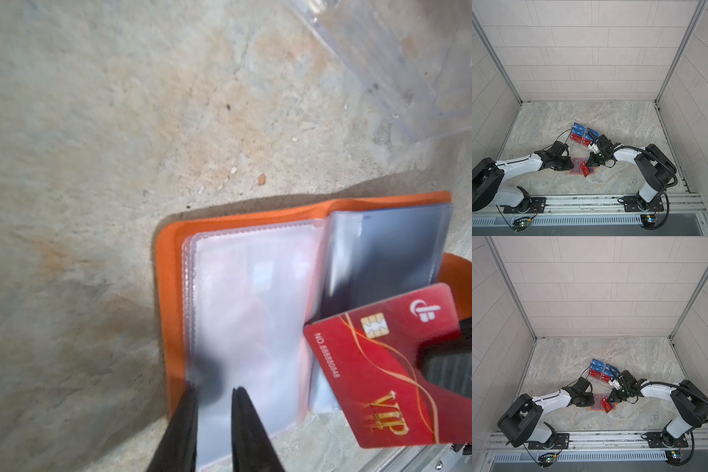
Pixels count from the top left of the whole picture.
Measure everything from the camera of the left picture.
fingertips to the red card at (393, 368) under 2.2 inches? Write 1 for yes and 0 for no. 0
